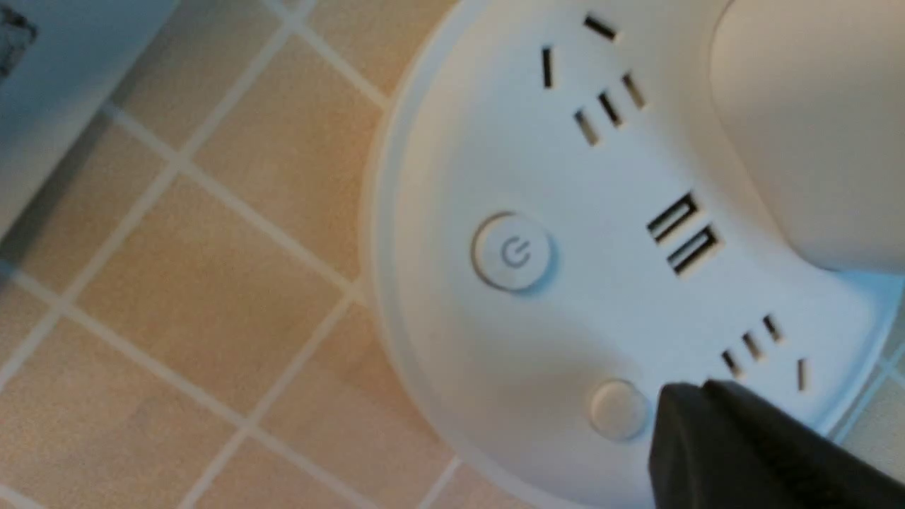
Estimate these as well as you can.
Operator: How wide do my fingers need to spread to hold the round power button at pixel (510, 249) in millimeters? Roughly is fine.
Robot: Probably around 16 mm.
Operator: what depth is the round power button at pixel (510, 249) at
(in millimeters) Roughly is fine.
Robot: Depth: 125 mm.
